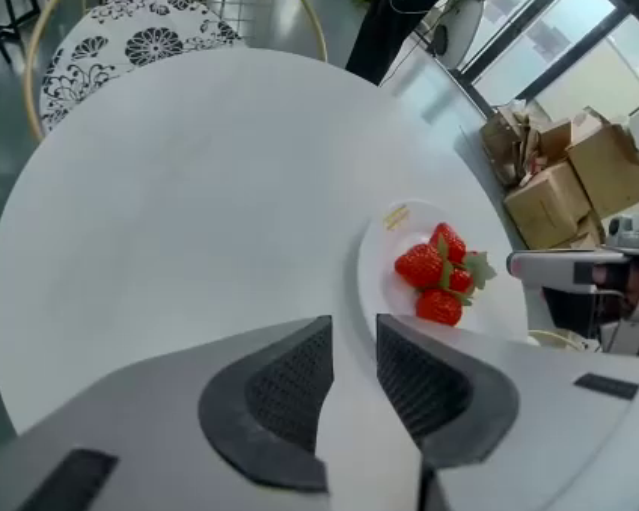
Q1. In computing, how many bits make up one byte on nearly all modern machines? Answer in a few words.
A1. Eight bits

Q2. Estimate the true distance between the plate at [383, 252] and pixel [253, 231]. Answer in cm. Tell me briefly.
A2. Around 10.3 centimetres, point to point.

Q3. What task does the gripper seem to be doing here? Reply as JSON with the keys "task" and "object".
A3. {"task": "picking up or placing fruit", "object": "strawberries"}

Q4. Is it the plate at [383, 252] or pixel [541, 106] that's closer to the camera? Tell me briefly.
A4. Going with the plate at [383, 252].

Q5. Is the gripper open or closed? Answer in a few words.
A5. Open, with a gap between the fingers

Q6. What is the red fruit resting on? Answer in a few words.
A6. A white plate

